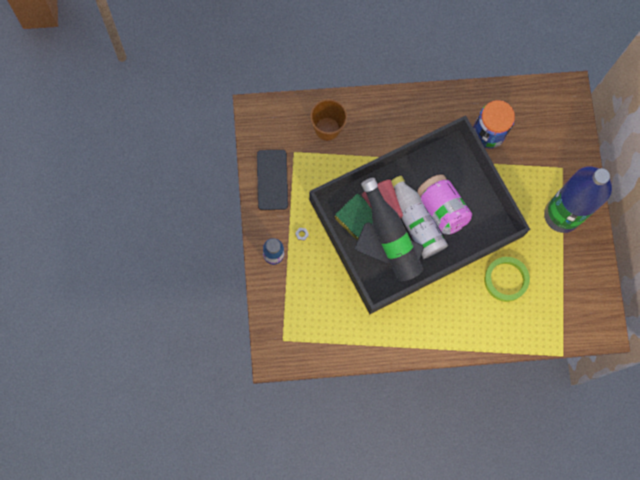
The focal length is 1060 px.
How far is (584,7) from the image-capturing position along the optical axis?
3.39 m

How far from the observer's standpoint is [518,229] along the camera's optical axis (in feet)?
7.91

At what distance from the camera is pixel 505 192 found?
7.801ft

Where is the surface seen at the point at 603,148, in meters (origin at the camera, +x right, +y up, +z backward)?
(0.711, 0.229, -2.658)

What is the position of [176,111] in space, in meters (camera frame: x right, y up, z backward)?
(-0.441, 0.395, -3.260)

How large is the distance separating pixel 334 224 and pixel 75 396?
1.09 m

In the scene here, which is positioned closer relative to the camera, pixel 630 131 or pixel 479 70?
pixel 630 131

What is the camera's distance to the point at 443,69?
332.2 cm

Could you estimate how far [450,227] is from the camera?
2305 mm

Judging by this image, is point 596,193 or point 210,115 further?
point 210,115

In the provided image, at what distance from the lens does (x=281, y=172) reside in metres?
2.44

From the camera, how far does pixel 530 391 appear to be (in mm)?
3100

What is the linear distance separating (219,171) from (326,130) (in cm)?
81.9

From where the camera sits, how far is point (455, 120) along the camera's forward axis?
2.41 metres

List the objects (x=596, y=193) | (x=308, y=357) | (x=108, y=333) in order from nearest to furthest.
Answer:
(x=596, y=193), (x=308, y=357), (x=108, y=333)

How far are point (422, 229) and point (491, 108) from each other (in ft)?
1.02

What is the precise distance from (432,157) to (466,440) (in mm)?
989

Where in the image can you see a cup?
(328, 119)
